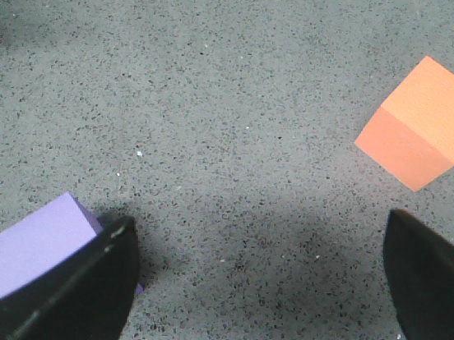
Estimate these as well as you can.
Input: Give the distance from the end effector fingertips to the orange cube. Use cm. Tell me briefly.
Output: The gap is 18.9 centimeters.
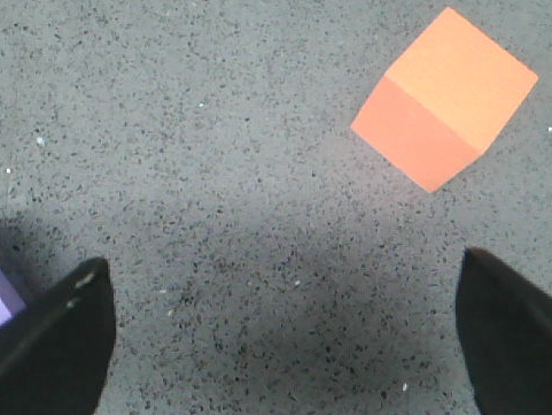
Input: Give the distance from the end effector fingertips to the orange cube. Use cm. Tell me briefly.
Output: The gap is 18.3 centimeters.
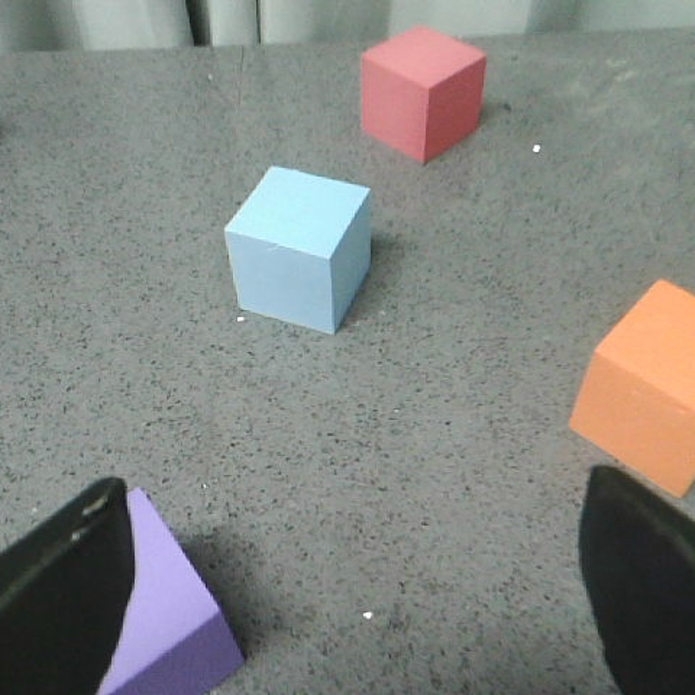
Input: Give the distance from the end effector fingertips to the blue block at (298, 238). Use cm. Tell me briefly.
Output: The gap is 26.3 centimeters.
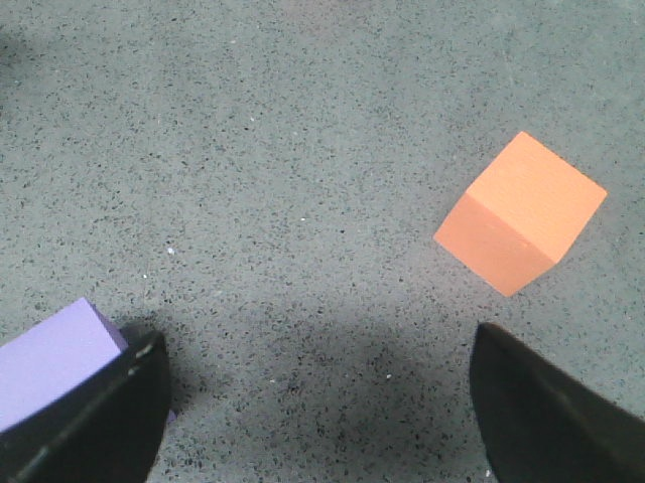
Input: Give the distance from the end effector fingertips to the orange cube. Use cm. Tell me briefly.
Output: The gap is 18.8 centimeters.
